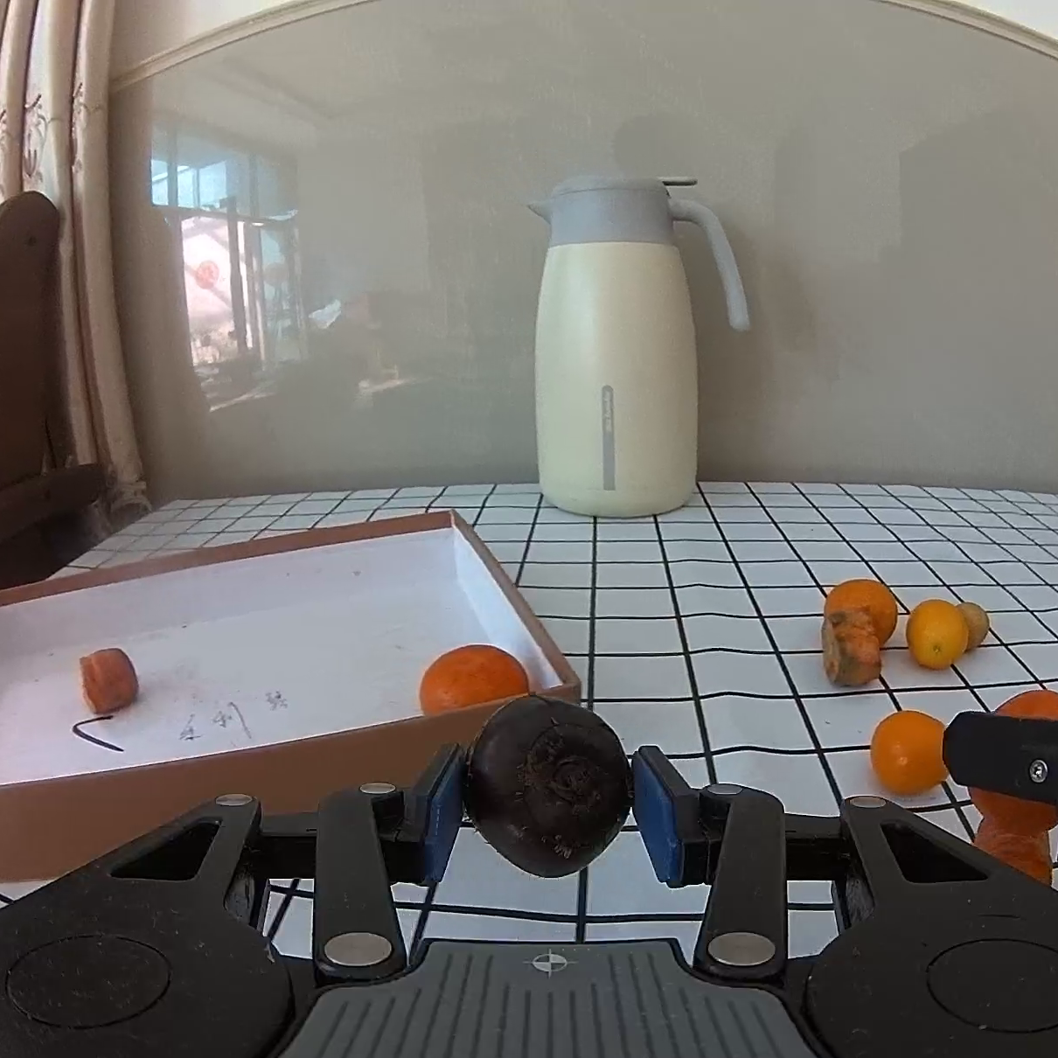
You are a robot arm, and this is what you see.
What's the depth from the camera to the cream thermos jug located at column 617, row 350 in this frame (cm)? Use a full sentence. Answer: In camera coordinates, the cream thermos jug located at column 617, row 350 has a depth of 45.6 centimeters.
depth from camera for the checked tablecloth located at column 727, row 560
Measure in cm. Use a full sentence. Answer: The distance between the lens and the checked tablecloth located at column 727, row 560 is 42.9 centimeters.
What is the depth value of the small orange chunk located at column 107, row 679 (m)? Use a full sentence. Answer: The small orange chunk located at column 107, row 679 is at a depth of 0.265 meters.
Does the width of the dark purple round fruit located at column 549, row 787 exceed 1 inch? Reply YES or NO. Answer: YES
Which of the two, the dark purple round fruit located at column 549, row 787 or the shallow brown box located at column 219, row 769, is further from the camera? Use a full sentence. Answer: From the camera's viewpoint, the farther of the dark purple round fruit located at column 549, row 787 and the shallow brown box located at column 219, row 769 is the shallow brown box.
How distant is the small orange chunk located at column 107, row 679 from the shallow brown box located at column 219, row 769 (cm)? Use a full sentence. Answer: The direct distance between the shallow brown box located at column 219, row 769 and the small orange chunk located at column 107, row 679 works out to 14.0 centimeters.
